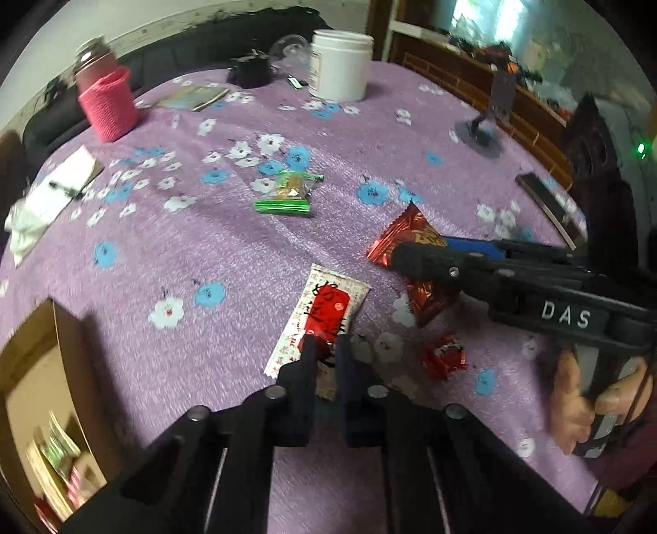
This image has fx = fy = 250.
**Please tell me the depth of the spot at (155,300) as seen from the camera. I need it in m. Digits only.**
0.137

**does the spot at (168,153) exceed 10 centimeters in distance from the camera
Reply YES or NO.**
YES

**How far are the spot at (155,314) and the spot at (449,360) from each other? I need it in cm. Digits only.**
17.8

